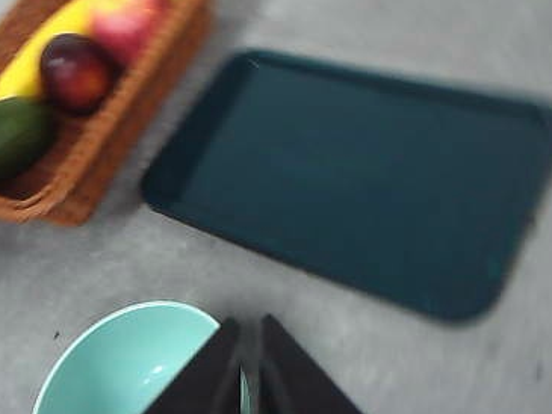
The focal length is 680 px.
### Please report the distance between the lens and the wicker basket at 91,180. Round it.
19 inches

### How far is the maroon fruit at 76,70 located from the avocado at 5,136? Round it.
3 inches

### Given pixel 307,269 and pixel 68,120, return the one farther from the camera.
pixel 68,120

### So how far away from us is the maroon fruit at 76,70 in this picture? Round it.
21 inches

